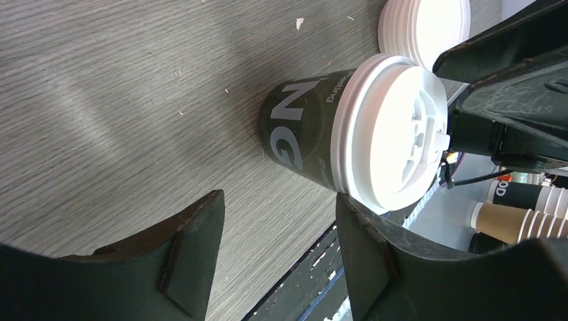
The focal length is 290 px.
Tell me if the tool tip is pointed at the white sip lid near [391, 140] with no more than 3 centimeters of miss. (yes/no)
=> No.
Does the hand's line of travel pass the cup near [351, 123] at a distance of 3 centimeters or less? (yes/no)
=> No.
